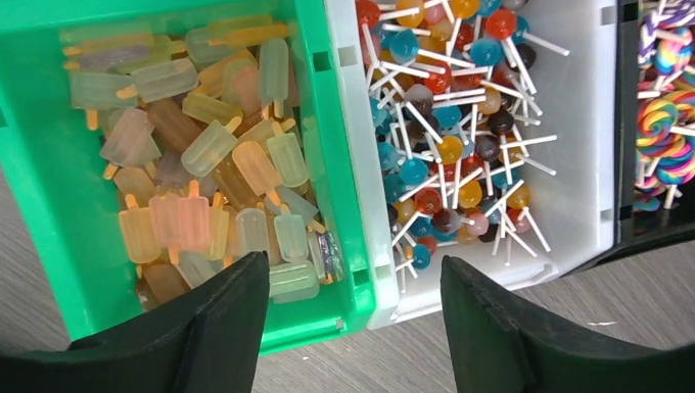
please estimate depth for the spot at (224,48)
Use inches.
7.9

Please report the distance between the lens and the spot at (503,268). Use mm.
243

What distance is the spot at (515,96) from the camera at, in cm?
23.6

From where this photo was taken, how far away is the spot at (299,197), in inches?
9.0

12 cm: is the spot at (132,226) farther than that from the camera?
yes

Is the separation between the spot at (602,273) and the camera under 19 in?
yes

